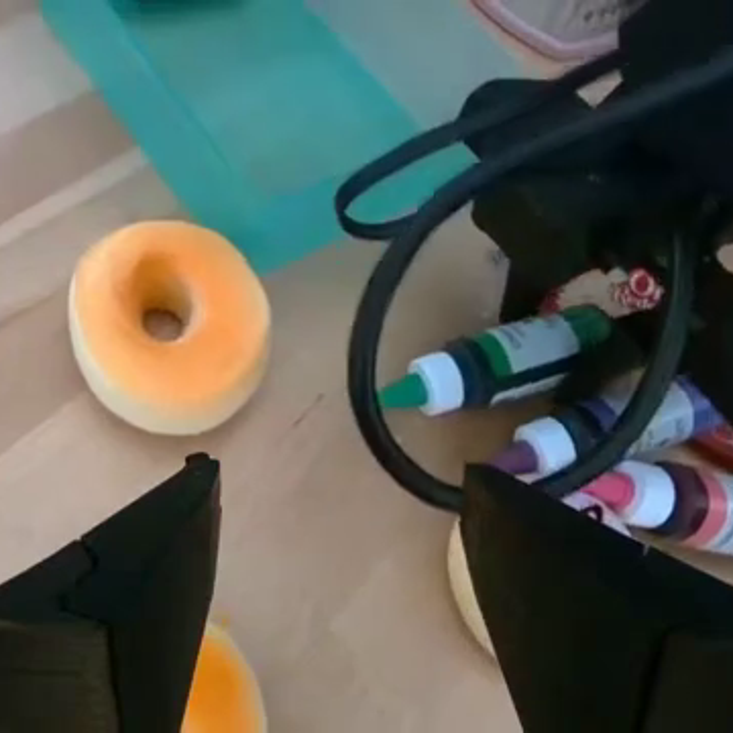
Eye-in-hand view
**Question:** What's the distance between the gripper's fingertips and the plain orange donut near [170, 324]? Round it.
**Answer:** 19 centimeters from the fingertips.

